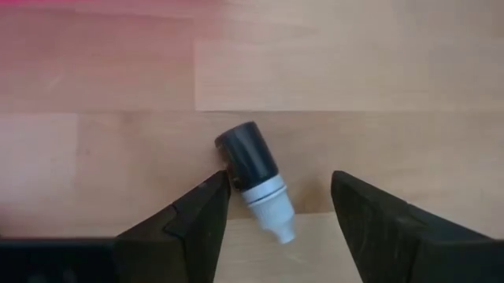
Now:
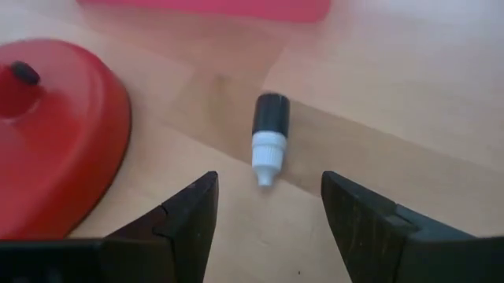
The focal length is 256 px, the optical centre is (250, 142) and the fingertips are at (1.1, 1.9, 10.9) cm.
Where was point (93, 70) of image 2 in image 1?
out of view
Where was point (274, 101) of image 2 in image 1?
[244, 137]
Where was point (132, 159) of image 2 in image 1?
out of view
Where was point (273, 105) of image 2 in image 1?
[247, 143]
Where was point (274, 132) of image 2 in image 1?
[270, 178]
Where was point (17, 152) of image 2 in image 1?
out of view
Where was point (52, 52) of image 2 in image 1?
out of view
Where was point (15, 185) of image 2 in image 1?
out of view
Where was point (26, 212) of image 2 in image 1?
out of view
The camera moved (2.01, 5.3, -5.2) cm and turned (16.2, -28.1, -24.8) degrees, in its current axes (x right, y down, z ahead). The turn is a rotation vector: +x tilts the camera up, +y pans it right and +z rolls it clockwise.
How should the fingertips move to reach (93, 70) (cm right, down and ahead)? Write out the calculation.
Same point in image 1: out of view, so can't triangulate
Depth by eye ≈ 15.4 cm
Right of the camera ≈ -9.6 cm
Down from the camera ≈ -4.4 cm
Offset = (right, down, depth) - fingertips = (-9.6, -4.4, 15.4) - (1.1, 1.9, 10.9) = (-10.7, -6.3, 4.5) cm
Between the fingers? no
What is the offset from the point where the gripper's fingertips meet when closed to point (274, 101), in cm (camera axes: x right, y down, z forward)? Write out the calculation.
Same point in image 1: (244, 137)
Lens distortion: small
Corrected for the turn = (244, 137) rotated by (-16.2, 28.1, 24.8) degrees = (363, 242)
Disparity in y = 242 - 101 = 141 px
Pixels from centre = 242 - 142 = 100 px
Depth = (focal length * move down - pixels from centre * move ahead) / disparity = (256 * 5.3 - 100 * (-5.2)) / 141 = (1356.8 - (-520)) / 141 = 1876.8 / 141 = 13.3 cm
Right of the camera = (x - centre x) * depth / focal length = (274 - 250) * 13.3 / 256 = 1.2 cm
Down from the camera = (y - centre y) * depth / focal length = (101 - 142) * 13.3 / 256 = -2.1 cm
Offset = (right, down, depth) - fingertips = (1.2, -2.1, 13.3) - (1.1, 1.9, 10.9) = (0.1, -4.0, 2.4) cm
Between the fingers? no
